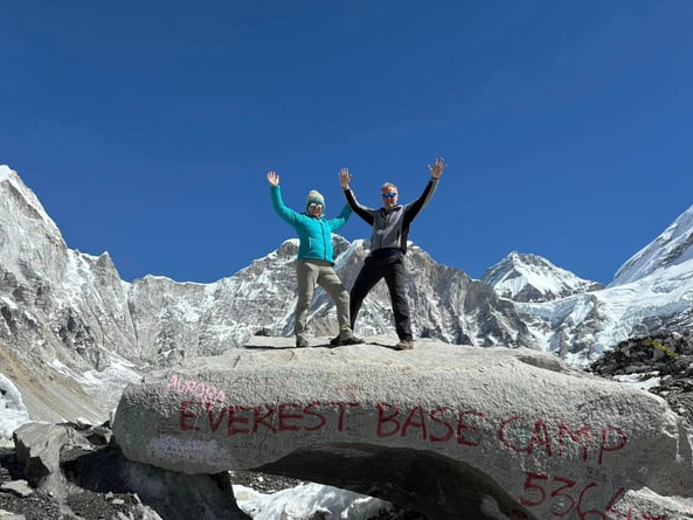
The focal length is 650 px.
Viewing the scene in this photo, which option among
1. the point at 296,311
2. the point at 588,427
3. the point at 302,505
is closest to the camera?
the point at 588,427

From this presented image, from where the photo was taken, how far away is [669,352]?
60.6 ft

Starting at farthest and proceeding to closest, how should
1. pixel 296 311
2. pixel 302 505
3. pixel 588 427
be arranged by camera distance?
pixel 302 505, pixel 296 311, pixel 588 427

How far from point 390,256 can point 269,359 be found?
8.00ft

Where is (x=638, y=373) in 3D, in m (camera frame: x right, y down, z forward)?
(8.16, 3.17, 18.22)

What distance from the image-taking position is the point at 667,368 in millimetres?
17641

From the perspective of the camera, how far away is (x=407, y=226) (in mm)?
10356

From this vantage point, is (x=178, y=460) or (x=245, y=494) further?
(x=245, y=494)

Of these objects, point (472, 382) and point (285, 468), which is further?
point (285, 468)

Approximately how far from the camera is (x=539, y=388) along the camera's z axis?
8514mm

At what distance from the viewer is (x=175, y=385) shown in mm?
8586

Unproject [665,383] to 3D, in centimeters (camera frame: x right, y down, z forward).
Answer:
(796, 309, 1628)

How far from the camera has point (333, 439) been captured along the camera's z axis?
27.6 feet

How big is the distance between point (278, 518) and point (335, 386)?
4.72 metres

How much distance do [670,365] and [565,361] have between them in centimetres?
989

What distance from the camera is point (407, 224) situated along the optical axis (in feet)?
34.0

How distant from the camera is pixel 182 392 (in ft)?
27.9

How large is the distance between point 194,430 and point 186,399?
42 cm

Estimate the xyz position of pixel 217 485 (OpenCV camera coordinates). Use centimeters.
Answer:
(-182, 319, 924)

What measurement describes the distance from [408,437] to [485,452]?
995mm

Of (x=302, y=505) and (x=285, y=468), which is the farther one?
(x=302, y=505)

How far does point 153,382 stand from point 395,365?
3.23 meters

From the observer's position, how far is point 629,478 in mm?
8284
